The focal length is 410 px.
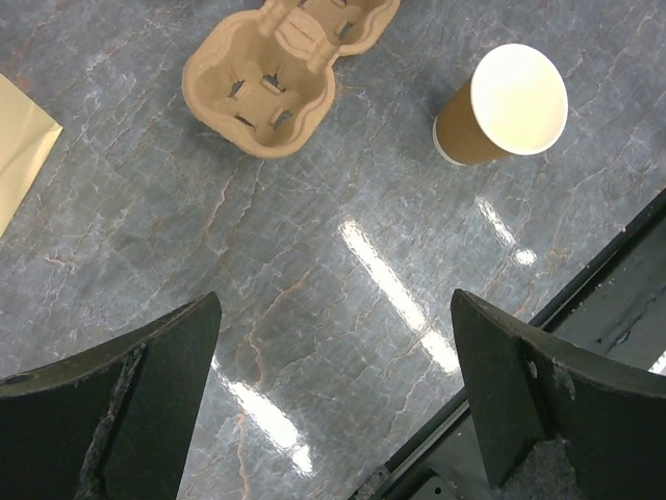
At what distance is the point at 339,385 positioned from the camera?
14.33 inches

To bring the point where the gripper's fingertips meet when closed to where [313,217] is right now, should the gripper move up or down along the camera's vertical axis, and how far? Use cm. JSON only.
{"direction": "up", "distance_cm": 4.9}

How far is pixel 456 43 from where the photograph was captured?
0.411 meters

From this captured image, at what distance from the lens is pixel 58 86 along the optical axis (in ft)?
1.046

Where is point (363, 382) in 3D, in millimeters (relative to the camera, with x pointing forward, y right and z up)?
(370, 22, -119)

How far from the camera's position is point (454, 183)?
40.2cm

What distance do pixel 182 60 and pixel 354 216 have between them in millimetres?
198

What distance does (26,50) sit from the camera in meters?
0.314

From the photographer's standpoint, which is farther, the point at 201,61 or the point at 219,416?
the point at 219,416

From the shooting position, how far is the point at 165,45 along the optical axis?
1.116ft

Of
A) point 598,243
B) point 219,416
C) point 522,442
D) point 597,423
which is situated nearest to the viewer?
point 597,423

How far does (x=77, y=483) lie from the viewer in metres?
0.073

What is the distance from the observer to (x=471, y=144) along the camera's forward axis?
341 mm

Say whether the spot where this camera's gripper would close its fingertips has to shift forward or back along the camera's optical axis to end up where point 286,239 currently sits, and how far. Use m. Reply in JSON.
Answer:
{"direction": "forward", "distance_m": 0.209}

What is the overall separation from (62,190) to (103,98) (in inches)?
3.17

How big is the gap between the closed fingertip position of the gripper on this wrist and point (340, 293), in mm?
220

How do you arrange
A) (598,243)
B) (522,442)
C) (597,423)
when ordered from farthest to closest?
1. (598,243)
2. (522,442)
3. (597,423)

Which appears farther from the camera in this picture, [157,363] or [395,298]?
[395,298]

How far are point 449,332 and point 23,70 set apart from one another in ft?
1.382

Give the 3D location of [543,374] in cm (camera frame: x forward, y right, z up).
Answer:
(8.4, 4.2, -2.5)

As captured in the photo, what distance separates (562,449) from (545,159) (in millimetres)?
420

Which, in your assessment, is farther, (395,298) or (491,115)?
(395,298)

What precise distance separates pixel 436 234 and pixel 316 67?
0.186 meters

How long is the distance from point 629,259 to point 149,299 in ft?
1.629

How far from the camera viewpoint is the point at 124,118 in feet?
1.081

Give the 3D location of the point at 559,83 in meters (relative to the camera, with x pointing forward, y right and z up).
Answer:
(0.328, 0.179, 0.136)

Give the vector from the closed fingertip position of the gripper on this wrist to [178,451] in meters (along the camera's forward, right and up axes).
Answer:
(-0.037, -0.043, -0.037)
